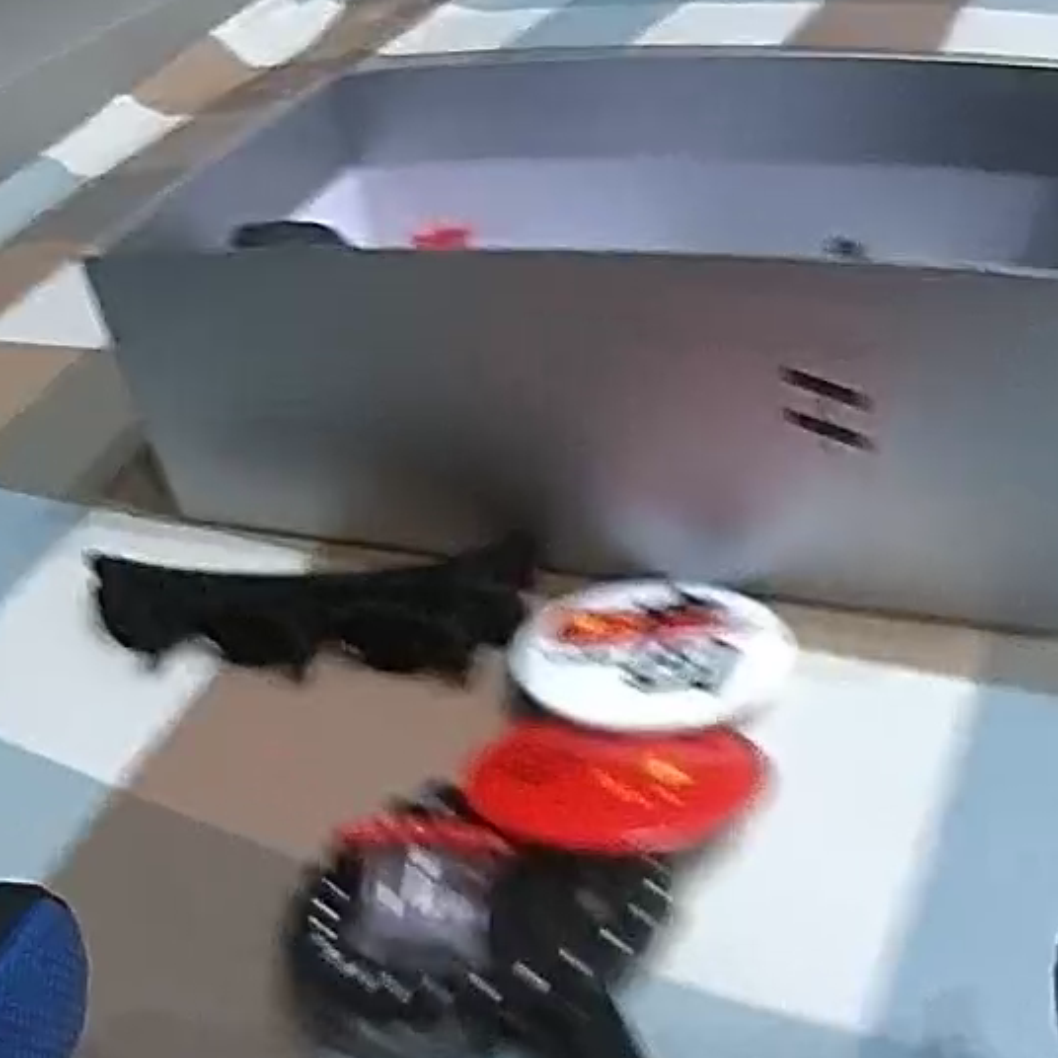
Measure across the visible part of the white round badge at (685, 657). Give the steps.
Actual size ~ 4.5 cm
Opposite edges: (510, 657), (798, 657)
Apparent size = 798 - 510 = 288 px
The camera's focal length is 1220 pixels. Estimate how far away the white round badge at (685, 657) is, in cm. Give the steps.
Distance = focal length * actual size / apparent size = 1220 * 4.5 / 288 = 19.1 cm
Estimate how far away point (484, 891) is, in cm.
14.4
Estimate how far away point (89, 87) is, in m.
0.500
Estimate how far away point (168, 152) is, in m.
0.467
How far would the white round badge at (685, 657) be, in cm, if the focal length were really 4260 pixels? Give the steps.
Distance = focal length * actual size / apparent size = 4260 * 4.5 / 288 = 66.6 cm
